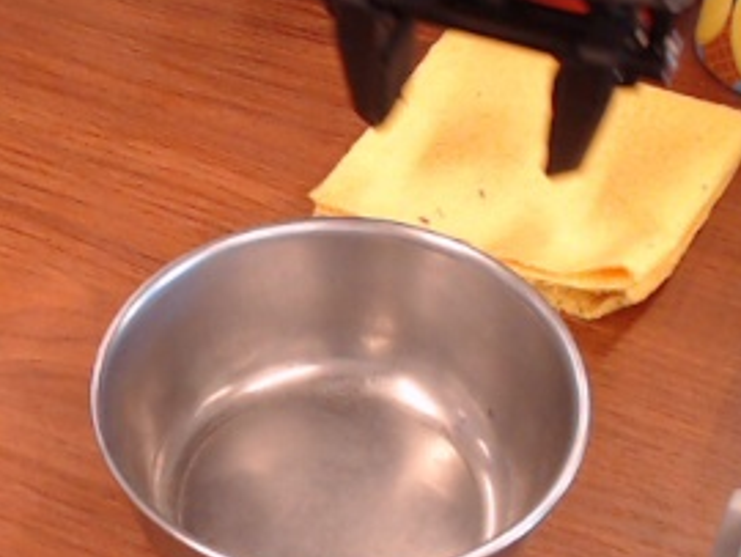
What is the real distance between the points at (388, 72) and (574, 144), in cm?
5.9
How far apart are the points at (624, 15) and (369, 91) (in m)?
0.08
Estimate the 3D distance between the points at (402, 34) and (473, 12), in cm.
3.6
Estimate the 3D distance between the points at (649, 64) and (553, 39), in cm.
2.6
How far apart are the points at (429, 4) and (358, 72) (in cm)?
3.1
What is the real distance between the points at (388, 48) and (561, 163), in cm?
5.9
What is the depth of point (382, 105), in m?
0.49
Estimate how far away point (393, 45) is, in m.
0.48
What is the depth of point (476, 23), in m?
0.45
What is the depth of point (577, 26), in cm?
44.0
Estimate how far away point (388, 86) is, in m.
0.49
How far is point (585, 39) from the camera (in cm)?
43.7
